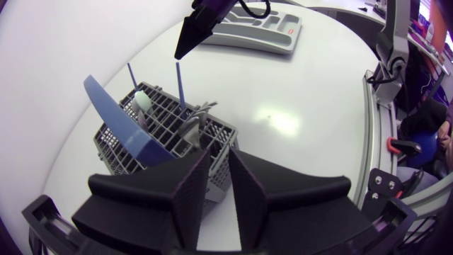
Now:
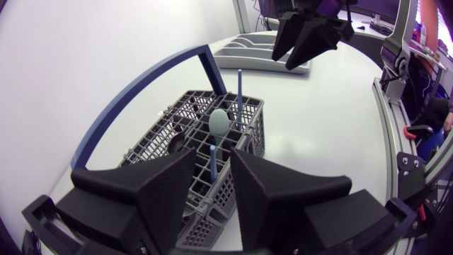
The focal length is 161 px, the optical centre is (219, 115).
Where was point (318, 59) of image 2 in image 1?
[304, 39]
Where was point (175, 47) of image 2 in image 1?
[159, 21]
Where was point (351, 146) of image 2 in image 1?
[323, 147]
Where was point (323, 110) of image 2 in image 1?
[300, 100]
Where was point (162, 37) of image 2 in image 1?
[145, 12]
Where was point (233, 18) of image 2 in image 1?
out of view
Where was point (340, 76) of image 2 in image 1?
[328, 62]
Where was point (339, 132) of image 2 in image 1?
[313, 129]
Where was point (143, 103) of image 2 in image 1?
[124, 83]
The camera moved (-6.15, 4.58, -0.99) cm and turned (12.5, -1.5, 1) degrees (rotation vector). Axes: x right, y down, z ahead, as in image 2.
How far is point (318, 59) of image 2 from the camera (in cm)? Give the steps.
In image 1: (304, 39)
Lens distortion: too large to triangulate
Depth ≈ 50.0 cm
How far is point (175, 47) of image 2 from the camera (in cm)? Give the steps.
In image 1: (159, 21)
Lens distortion: too large to triangulate
Depth ≈ 80.1 cm
